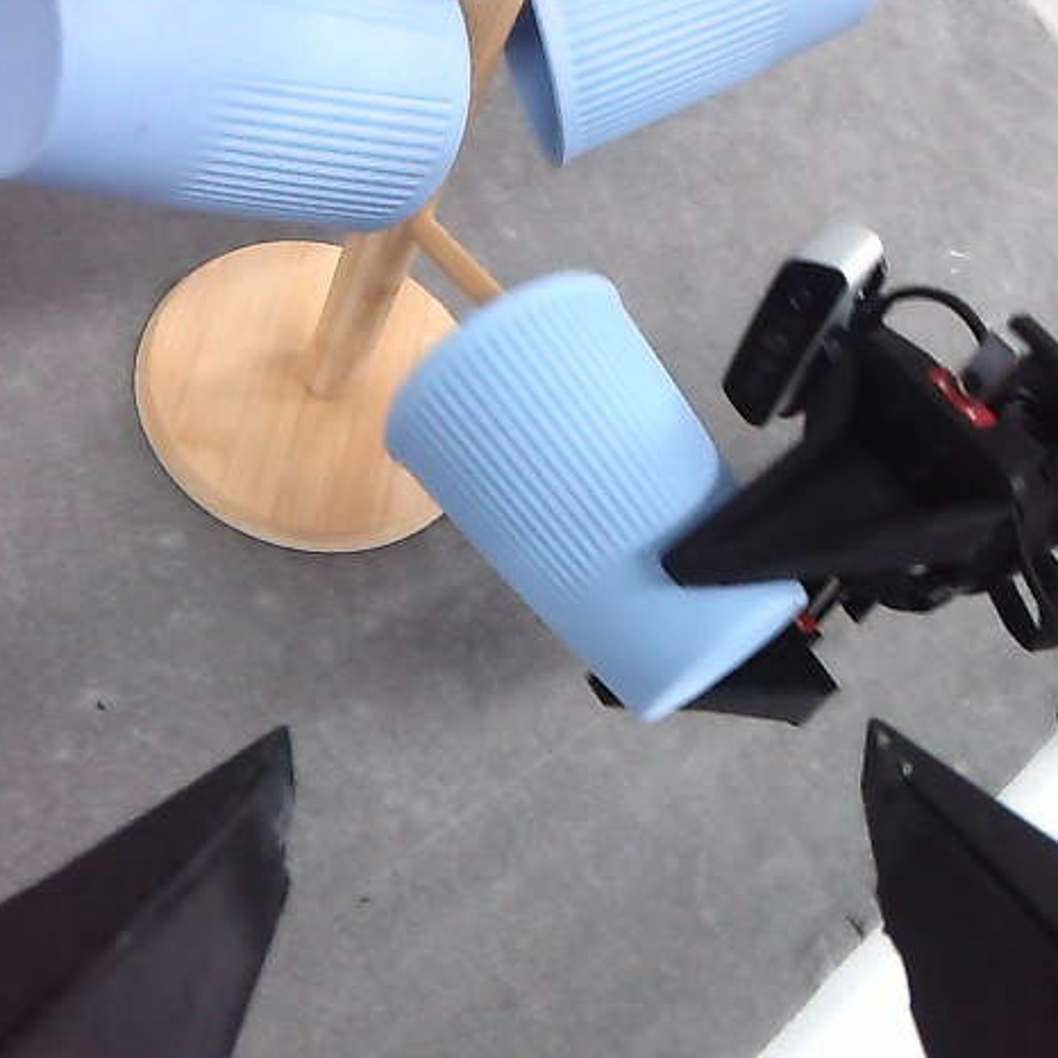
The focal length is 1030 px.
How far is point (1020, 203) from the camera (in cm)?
73.7
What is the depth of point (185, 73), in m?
0.212
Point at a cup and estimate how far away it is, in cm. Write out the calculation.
Location: (543, 423)
Endpoints: (463, 326), (755, 652)
Size in pixels = √((755 − 463)² + (652 − 326)²) = 438 px
True size ≈ 11.0 cm
Depth = focal length × true size ÷ size in pixels = 1030 × 11.0 ÷ 438 = 25.9 cm
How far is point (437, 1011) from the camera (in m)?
0.386
